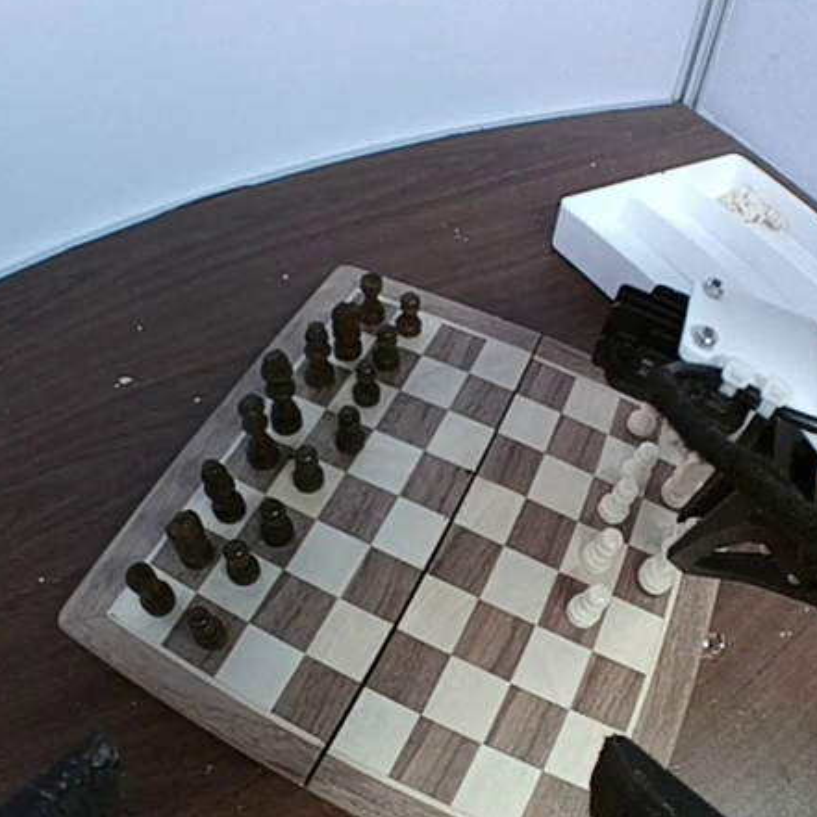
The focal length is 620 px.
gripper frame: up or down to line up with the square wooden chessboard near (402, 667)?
You'd move down.

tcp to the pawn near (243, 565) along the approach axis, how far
Still 6.5 in.

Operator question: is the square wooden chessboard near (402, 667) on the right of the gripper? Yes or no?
Yes

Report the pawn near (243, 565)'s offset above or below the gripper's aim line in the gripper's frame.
Go 2.8 in down.

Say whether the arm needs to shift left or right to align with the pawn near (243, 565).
left

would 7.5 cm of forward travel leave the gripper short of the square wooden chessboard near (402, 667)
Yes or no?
Yes

